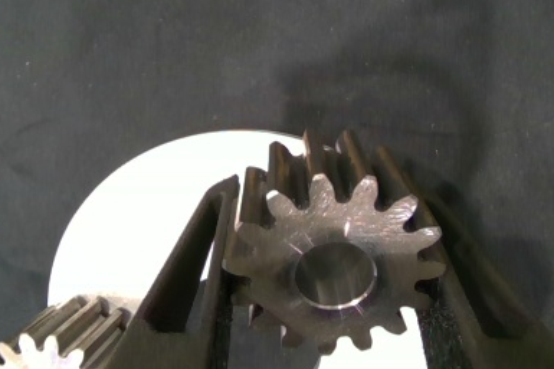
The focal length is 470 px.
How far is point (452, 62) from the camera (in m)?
0.130
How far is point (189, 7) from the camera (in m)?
0.134
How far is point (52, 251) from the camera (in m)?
0.159
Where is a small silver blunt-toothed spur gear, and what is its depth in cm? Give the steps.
Pixel: (328, 250)
Edges: (238, 219), (443, 269)
Span in the image = sqrt((443 - 238)^2 + (269 - 219)^2) = 211 px
Physical span ≈ 4.1 cm
Depth = focal length * physical span / span in the image = 470 * 4.1 / 211 = 9.1 cm
